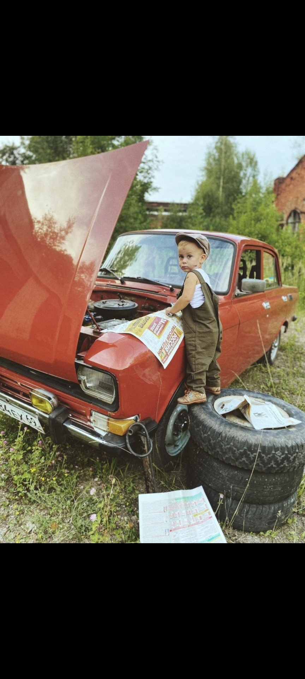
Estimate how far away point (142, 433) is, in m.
1.985
